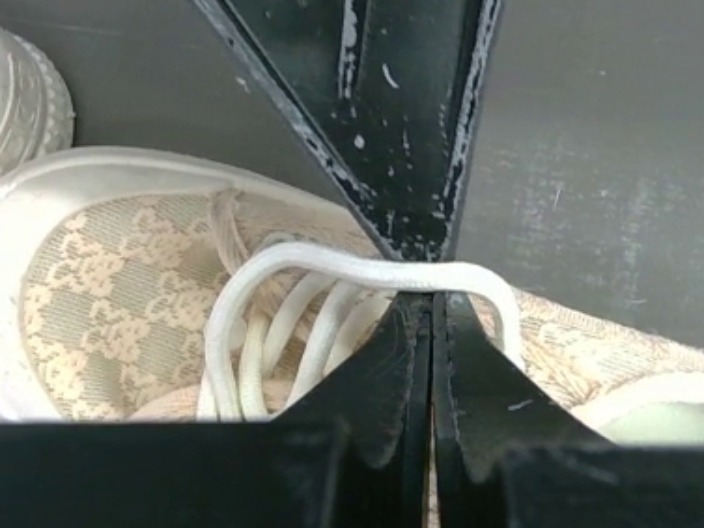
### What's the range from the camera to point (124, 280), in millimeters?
approx. 193 millimeters

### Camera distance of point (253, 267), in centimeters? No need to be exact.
approx. 16 centimeters

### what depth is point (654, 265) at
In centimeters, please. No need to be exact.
approx. 22 centimeters

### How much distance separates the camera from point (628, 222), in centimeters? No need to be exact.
approx. 23 centimeters

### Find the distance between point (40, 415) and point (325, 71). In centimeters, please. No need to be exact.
approx. 11 centimeters

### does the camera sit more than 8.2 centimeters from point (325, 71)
yes

